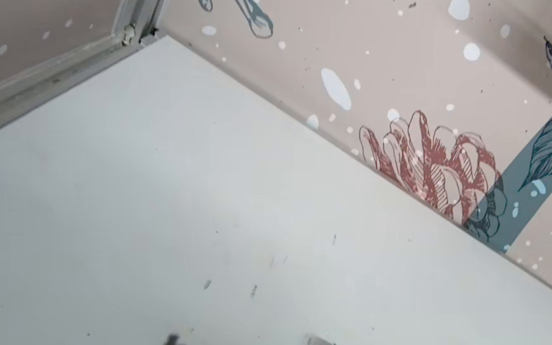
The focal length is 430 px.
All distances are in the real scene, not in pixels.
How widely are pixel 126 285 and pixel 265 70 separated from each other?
35.0cm

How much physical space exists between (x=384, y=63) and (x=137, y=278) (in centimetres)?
38.3

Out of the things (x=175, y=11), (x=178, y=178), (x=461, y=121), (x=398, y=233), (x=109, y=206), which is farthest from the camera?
(x=175, y=11)

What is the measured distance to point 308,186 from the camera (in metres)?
0.528

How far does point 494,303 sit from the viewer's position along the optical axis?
532 mm

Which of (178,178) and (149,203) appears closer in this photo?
(149,203)

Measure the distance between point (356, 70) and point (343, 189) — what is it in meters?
0.162

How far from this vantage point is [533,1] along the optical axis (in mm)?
471

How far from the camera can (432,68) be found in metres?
0.559

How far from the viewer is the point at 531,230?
63.0 cm

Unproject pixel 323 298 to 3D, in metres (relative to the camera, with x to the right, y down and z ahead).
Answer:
(0.050, 0.112, 0.435)

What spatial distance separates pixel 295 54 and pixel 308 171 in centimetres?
16.9

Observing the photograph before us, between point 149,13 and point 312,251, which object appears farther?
point 149,13

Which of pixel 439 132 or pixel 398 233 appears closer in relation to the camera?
pixel 398 233

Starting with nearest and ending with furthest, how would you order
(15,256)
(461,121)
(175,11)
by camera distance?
(15,256), (461,121), (175,11)

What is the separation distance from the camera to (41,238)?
375mm

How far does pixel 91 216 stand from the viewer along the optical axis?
40.0cm

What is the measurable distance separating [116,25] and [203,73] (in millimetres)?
136

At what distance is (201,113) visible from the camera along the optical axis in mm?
533

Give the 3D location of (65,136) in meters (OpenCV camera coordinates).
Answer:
(-0.175, -0.034, 0.440)

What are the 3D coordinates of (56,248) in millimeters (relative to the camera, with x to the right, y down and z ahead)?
(-149, 48, 374)

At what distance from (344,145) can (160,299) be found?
14.00 inches

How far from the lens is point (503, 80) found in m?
0.535
